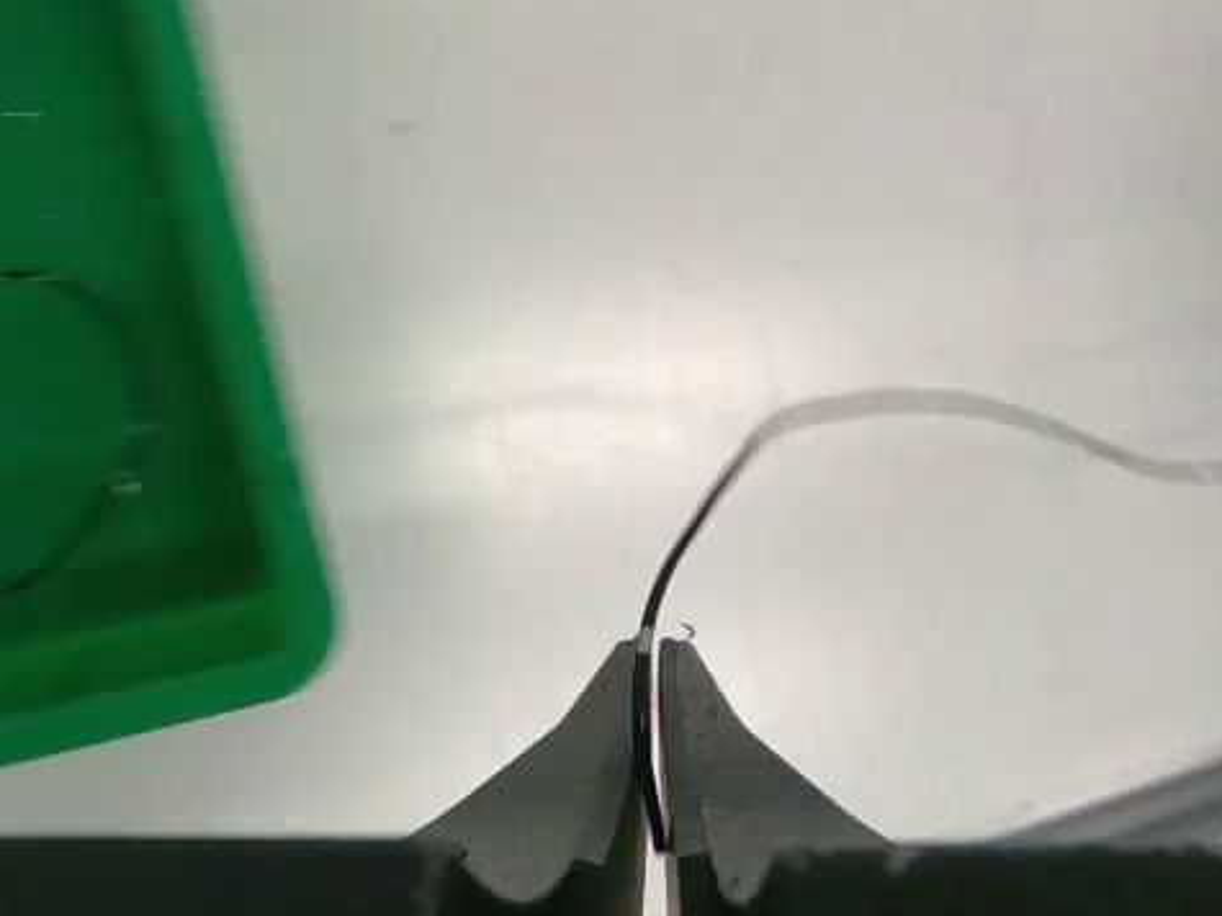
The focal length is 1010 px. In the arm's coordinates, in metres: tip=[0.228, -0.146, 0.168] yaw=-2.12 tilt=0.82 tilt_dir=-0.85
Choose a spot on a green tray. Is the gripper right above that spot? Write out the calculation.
Green tray: at (19, 104)
Spot straight below the gripper: (499, 544)
Error right in the image: about -0.119 m
Error up in the image: about 0.116 m
Image right, in the arm's axes = (cos(yaw), sin(yaw)) = (cos(-2.12), sin(-2.12)) = (-0.522, -0.853)
Image up, in the arm's axes = (-sin(yaw), cos(yaw)) = (0.853, -0.522)
Move = error right * image right + error up * image up = -0.119 * (-0.522, -0.853) + 0.116 * (0.853, -0.522) = (0.161, 0.041) m
Target = tip + move = (0.228, -0.146) + (0.161, 0.041) = (0.389, -0.105) m
Length of the move = sqrt(0.161^2 + 0.041^2) = 0.166 m
Lined up (within 0.02 m)? 0.166 >= 0.02, so no
